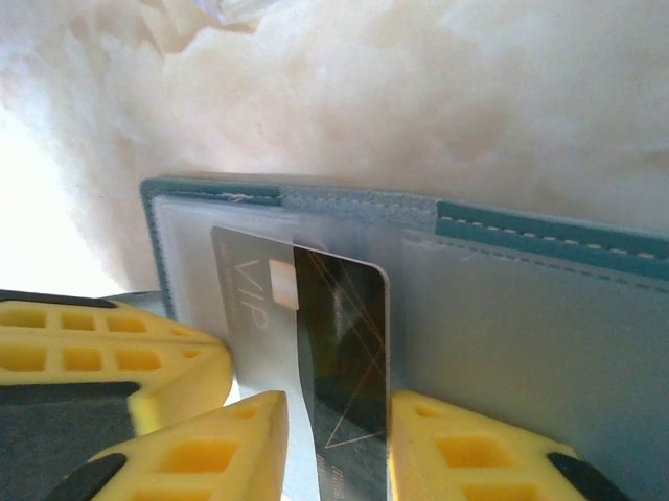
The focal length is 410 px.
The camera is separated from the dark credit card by 99 mm.
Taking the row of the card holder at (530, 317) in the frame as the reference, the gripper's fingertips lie below it.
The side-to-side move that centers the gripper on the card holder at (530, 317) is 35 mm to the right.
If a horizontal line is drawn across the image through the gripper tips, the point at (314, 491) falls below it.
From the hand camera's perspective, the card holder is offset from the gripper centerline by 30 mm up.
